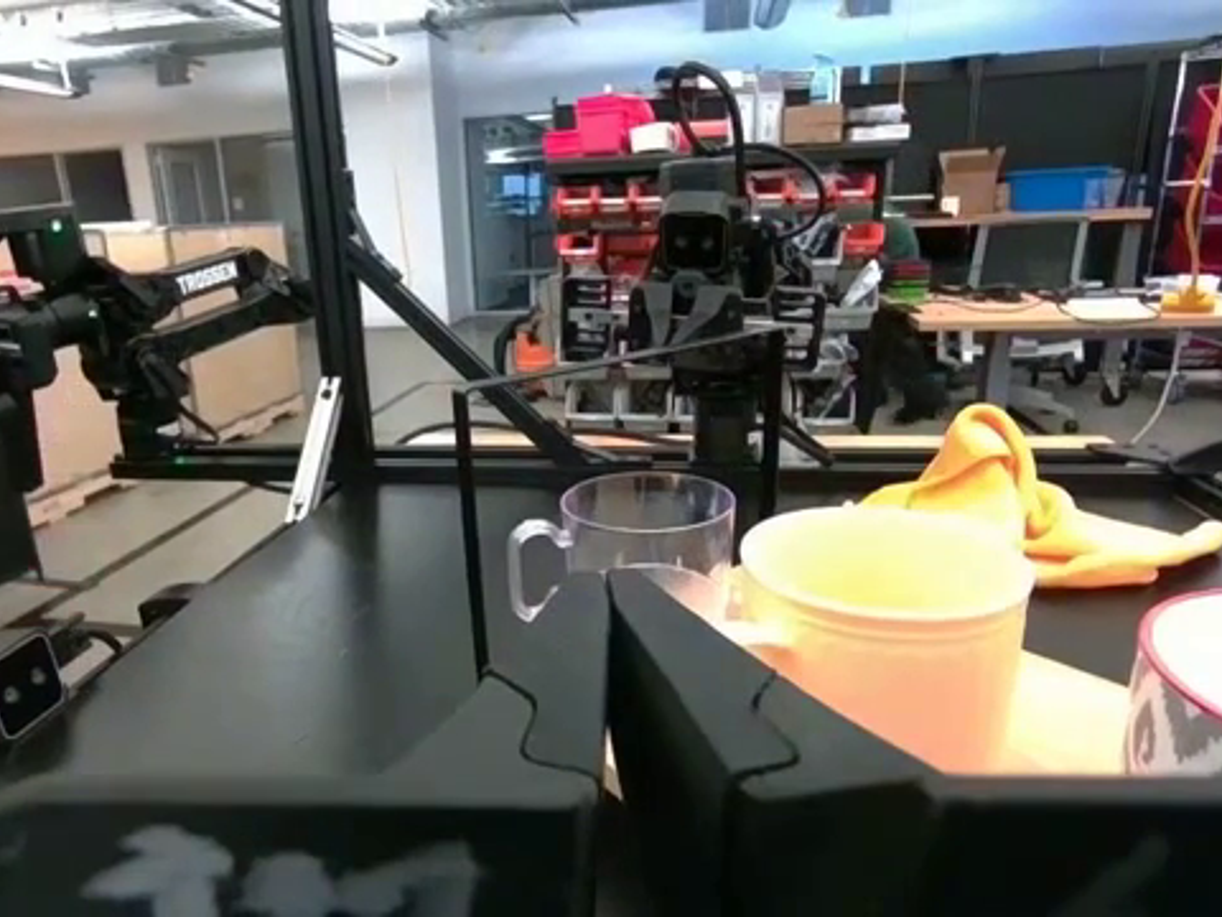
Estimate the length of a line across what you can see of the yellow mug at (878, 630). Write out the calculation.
Physical size ≈ 8.0 cm
Endpoints: (744, 608), (1020, 654)
Size in the image = √((1020 - 744)² + (654 - 608)²) = 280 px
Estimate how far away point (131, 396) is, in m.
0.83
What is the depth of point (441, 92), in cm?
468.7
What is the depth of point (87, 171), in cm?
454.6
